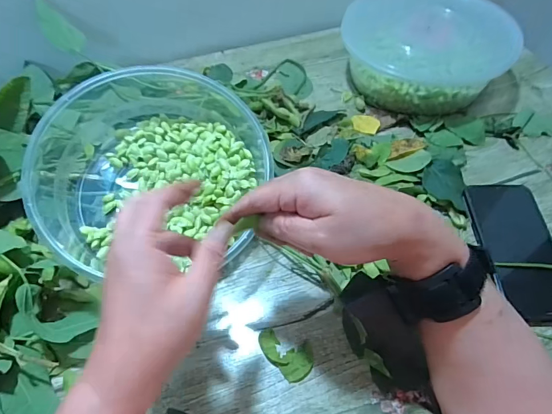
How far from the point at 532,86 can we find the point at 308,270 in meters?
0.464

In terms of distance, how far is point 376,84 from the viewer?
21.80 inches

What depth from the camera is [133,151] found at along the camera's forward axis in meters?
0.444

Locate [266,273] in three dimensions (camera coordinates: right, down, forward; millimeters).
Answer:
(-10, 72, 413)

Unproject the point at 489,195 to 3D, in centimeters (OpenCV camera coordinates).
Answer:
(25.3, -1.2, 46.3)

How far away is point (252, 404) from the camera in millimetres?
336

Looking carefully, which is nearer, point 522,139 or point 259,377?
point 259,377

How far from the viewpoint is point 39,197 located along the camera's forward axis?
42.9cm

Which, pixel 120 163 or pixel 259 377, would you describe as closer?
pixel 259 377

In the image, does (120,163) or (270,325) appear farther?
(120,163)

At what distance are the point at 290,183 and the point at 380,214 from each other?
61 millimetres

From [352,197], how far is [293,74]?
1.367 ft

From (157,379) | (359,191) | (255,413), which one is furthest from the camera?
(255,413)

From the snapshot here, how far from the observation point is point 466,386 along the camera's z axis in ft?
0.908

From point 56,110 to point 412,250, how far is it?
354mm

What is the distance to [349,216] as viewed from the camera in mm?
244

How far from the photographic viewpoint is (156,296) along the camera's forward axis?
221 mm

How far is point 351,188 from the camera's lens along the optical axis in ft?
0.823

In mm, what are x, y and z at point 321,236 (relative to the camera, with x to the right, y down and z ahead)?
(29, 20, 248)

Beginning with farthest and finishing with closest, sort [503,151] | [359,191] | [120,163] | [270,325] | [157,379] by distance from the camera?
[503,151], [120,163], [270,325], [359,191], [157,379]

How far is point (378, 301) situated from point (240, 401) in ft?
0.513

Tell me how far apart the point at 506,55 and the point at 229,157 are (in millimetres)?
391

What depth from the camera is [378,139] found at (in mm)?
523
